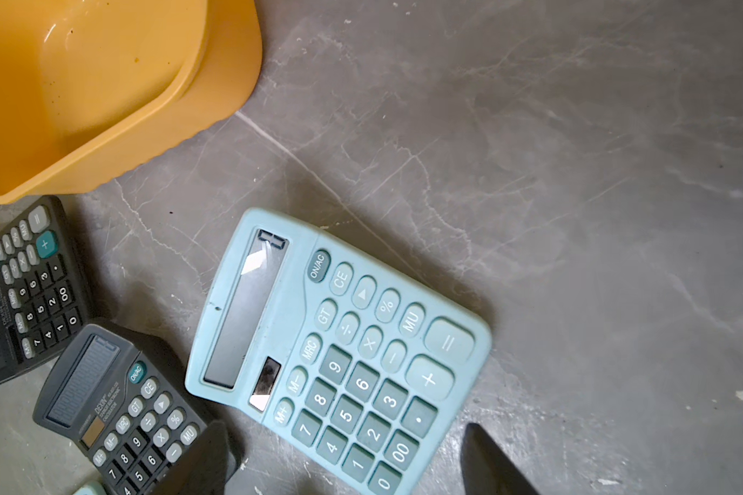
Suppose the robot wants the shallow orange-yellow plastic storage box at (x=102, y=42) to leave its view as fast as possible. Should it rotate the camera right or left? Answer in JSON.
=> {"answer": "right"}
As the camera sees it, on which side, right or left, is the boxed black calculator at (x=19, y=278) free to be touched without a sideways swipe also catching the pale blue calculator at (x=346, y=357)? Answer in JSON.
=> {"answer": "left"}
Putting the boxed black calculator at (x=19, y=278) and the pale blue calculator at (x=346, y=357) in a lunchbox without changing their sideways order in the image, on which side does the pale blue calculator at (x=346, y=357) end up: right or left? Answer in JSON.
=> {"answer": "right"}
